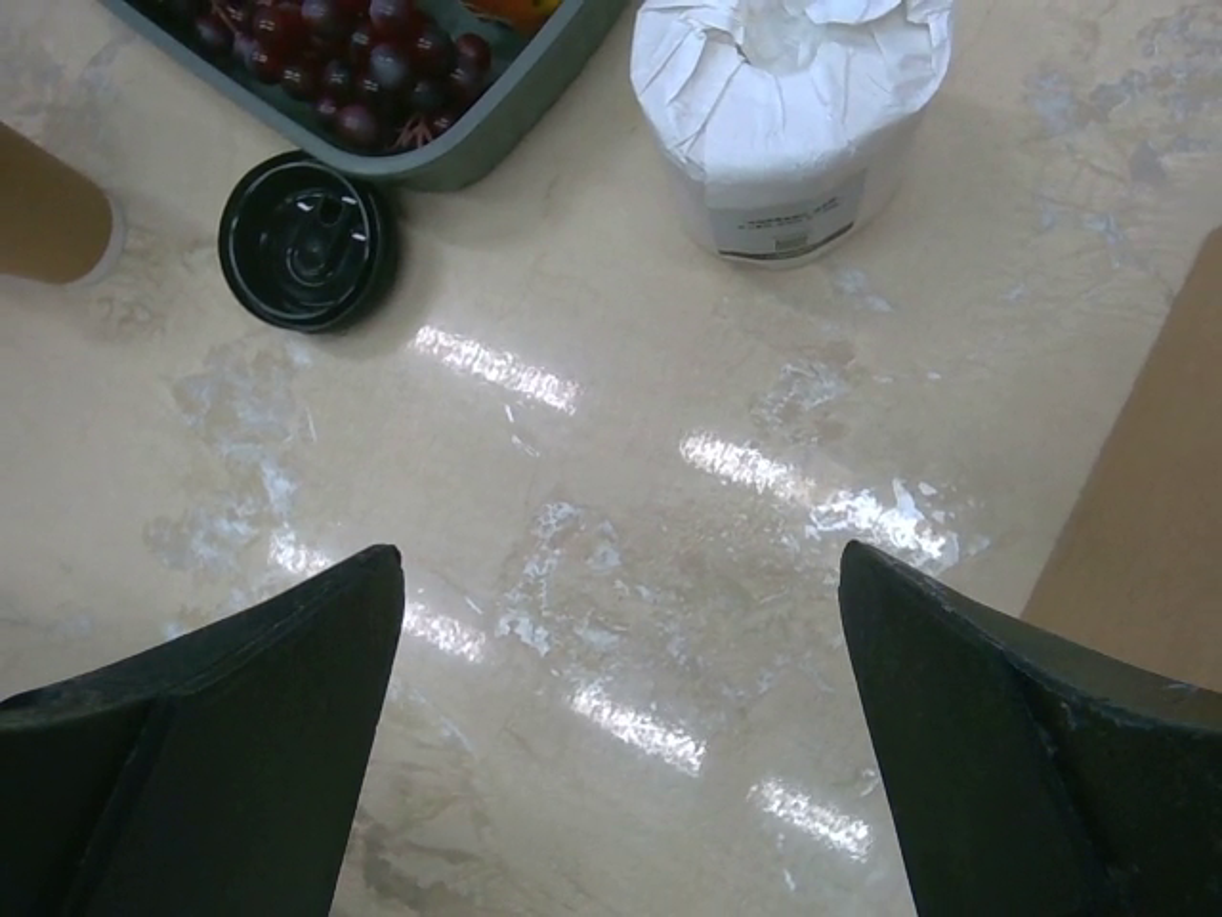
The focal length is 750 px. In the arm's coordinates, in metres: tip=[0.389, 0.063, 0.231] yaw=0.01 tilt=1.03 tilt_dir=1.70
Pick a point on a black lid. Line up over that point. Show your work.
Black lid: pixel (308, 243)
Where the gripper would land: (711, 568)
Error right in the image ≈ -0.205 m
Error up in the image ≈ 0.170 m
Image right, in the arm's axes = (cos(yaw), sin(yaw)) = (cos(0.01), sin(0.01)) = (1.000, 0.010)
Image up, in the arm's axes = (-sin(yaw), cos(yaw)) = (-0.010, 1.000)
Move = error right × image right + error up × image up = -0.205 × (1.000, 0.010) + 0.170 × (-0.010, 1.000) = (-0.207, 0.168) m
Target = tip + move = (0.389, 0.063) + (-0.207, 0.168) = (0.182, 0.231) m
Length of the move = √((-0.207)² + 0.168²) = 0.267 m
Lined up before the move (within 0.02 m)? 0.267 ≥ 0.02, so no
